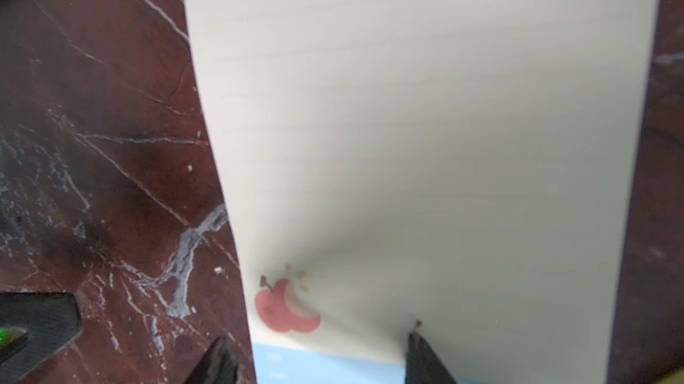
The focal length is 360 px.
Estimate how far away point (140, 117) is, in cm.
12.2
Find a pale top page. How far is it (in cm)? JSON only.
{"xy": [422, 28], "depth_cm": 7.3}
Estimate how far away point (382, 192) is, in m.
0.09
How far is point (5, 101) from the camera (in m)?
0.14
